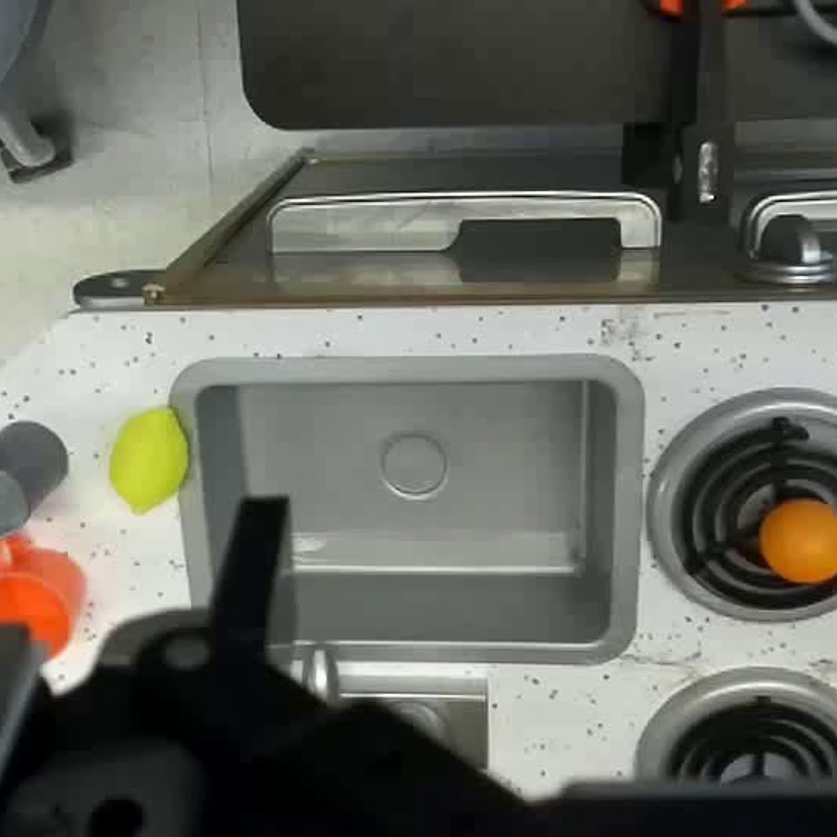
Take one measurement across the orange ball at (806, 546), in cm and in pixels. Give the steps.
Actual size ≈ 4.6 cm
Edge pixels: (806, 498), (806, 584)
Size in pixels = 584 − 498 = 86 px
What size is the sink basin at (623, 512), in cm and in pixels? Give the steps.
Actual size ≈ 25.2 cm
Edge pixels: (181, 508), (642, 508)
Size in pixels = 642 − 181 = 461 px
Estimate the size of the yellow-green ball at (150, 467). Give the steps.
Actual size ≈ 4.8 cm
Edge pixels: (132, 416), (164, 503)
Size in pixels = √((164 − 132)² + (503 − 416)²) = 93 px
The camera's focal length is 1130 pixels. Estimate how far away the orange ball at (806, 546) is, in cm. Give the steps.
Distance from the camera = focal length × actual size / size in pixels = 1130 × 4.6 / 86 = 60.4 cm
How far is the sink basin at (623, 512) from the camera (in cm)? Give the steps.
Distance from the camera = focal length × actual size / size in pixels = 1130 × 25.2 / 461 = 61.8 cm
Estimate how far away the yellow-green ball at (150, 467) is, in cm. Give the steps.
Distance from the camera = focal length × actual size / size in pixels = 1130 × 4.8 / 93 = 58.3 cm
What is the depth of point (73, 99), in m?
1.118
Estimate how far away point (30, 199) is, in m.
1.159
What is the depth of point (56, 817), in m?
0.098
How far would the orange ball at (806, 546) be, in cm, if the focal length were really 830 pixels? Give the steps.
Distance from the camera = focal length × actual size / size in pixels = 830 × 4.6 / 86 = 44.4 cm
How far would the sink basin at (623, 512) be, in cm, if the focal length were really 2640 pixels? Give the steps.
Distance from the camera = focal length × actual size / size in pixels = 2640 × 25.2 / 461 = 144.3 cm
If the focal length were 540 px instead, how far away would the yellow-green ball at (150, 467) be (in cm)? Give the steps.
Distance from the camera = focal length × actual size / size in pixels = 540 × 4.8 / 93 = 27.9 cm
